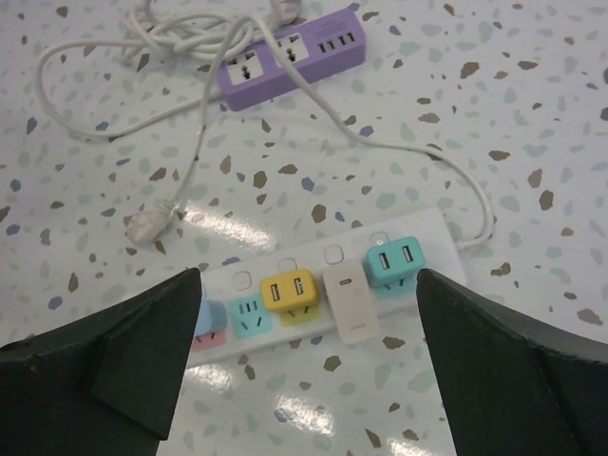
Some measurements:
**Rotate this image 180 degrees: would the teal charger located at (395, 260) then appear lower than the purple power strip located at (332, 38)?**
no

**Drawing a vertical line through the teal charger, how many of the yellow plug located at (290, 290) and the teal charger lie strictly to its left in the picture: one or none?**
one

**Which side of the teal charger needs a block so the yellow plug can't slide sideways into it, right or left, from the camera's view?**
left

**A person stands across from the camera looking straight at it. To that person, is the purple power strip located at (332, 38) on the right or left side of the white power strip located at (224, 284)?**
left

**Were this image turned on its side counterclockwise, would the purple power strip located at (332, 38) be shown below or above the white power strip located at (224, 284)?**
above

